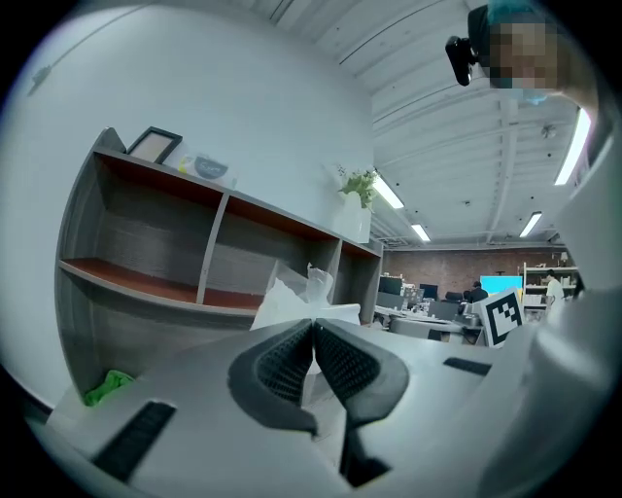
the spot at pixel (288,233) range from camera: 46cm
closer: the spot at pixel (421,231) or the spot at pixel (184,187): the spot at pixel (184,187)
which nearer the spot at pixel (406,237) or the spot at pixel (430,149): the spot at pixel (430,149)
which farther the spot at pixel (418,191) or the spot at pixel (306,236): the spot at pixel (418,191)
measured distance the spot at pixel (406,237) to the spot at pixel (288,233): 477cm
